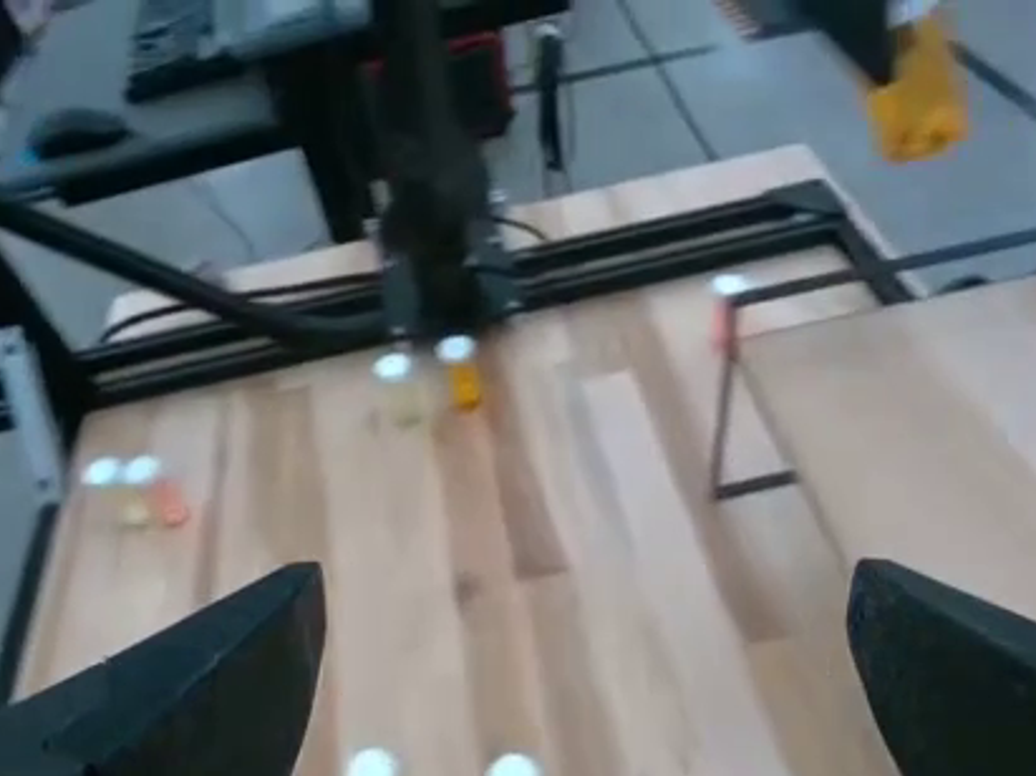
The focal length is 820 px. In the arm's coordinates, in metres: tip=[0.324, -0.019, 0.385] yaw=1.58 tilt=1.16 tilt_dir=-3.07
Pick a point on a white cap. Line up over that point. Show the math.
White cap: pixel (512, 772)
Where the gripper would land: below the image
Error right in the image ≈ -0.062 m
Error up in the image ≈ 0.123 m
Image right, in the arm's axes = (cos(yaw), sin(yaw)) = (cos(1.58), sin(1.58)) = (-0.009, 1.000)
Image up, in the arm's axes = (-sin(yaw), cos(yaw)) = (-1.000, -0.009)
Move = error right × image right + error up × image up = -0.062 × (-0.009, 1.000) + 0.123 × (-1.000, -0.009) = (-0.122, -0.063) m
New position = tip + move = (0.324, -0.019) + (-0.122, -0.063) = (0.202, -0.082) m
Length of the move = √((-0.122)² + (-0.063)²) = 0.137 m
Lined up before moving (within 0.02 m)? 0.137 ≥ 0.02, so no
